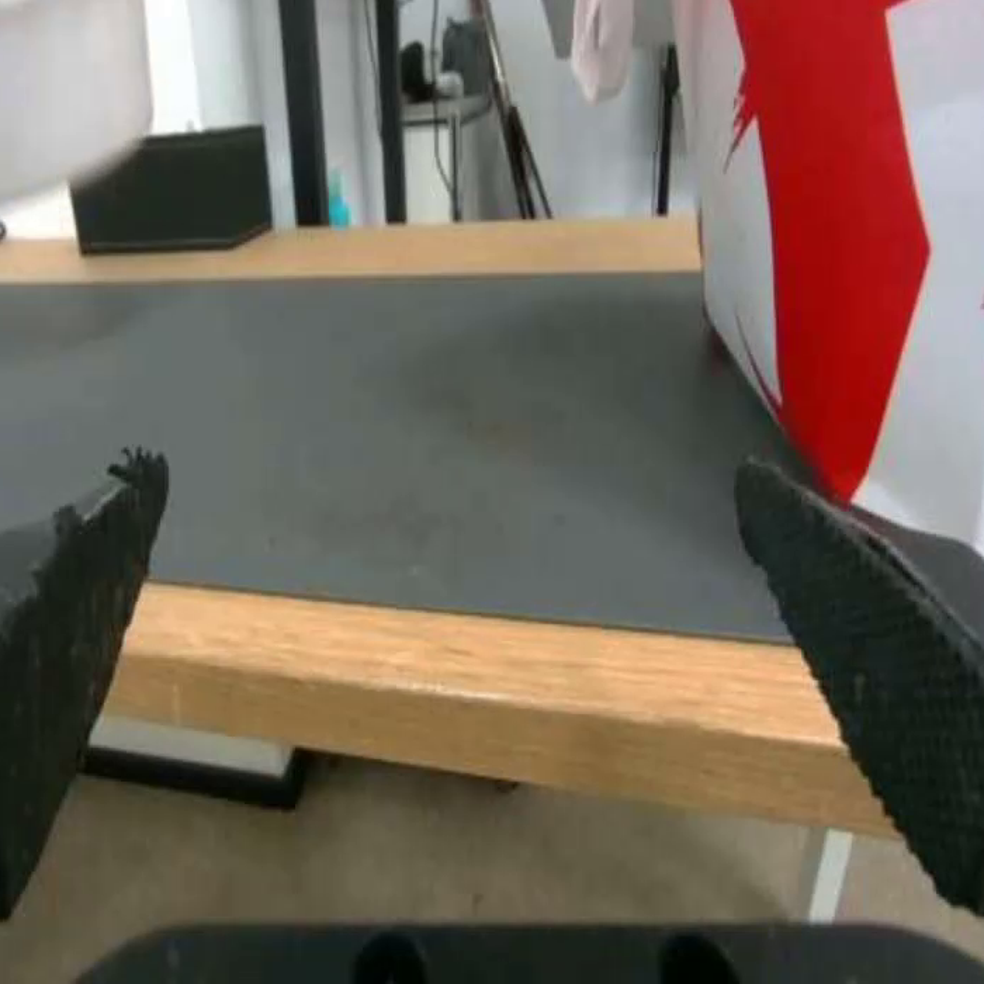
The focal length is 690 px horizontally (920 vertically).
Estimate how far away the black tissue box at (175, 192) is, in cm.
79.9
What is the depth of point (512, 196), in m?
2.982
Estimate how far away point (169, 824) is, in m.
1.189
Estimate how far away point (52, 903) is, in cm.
109.8
